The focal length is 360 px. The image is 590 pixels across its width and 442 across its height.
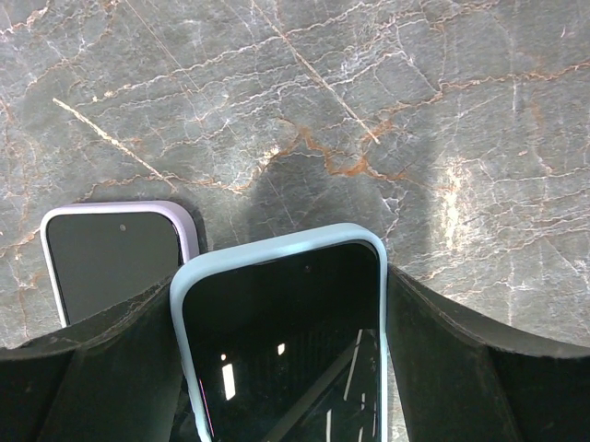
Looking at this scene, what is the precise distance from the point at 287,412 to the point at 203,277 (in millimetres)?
61

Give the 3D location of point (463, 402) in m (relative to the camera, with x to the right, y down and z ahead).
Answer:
(0.035, 0.038, 0.075)

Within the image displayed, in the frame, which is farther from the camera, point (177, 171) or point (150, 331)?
point (177, 171)

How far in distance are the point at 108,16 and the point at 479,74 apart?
5.78 inches

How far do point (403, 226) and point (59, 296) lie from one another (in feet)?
0.537

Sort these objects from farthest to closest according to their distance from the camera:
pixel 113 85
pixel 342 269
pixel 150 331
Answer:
pixel 113 85, pixel 342 269, pixel 150 331

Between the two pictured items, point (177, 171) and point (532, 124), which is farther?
point (177, 171)

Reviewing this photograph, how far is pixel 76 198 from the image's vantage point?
171 millimetres

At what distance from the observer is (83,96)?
157mm

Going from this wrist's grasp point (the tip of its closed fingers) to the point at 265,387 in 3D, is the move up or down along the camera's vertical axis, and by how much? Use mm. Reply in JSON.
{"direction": "down", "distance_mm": 37}

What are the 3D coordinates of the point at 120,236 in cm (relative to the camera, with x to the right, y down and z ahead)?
(-7.6, 0.6, 15.8)

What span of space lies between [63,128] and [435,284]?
0.179 m

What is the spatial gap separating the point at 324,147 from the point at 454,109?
0.164 ft

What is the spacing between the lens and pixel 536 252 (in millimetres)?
139

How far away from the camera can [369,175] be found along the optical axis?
14.3 cm

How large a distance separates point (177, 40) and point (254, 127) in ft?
0.152

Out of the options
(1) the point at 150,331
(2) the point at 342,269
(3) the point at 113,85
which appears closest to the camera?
(1) the point at 150,331

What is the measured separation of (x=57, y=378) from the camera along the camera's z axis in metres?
0.058

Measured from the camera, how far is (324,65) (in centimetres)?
13.6

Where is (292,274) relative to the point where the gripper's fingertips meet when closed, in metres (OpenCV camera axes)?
(0.002, -0.004, -0.033)

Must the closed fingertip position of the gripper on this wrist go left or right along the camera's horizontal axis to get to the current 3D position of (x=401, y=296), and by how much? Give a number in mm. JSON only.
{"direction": "right", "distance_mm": 37}

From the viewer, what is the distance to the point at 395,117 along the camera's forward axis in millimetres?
136

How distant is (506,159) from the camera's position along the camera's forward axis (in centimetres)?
13.2

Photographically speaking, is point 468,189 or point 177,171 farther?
point 177,171

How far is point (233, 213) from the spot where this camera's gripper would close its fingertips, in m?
0.036

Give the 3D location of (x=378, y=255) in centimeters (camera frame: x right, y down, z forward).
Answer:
(3.0, 1.2, 12.5)

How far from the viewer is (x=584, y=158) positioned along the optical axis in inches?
5.03
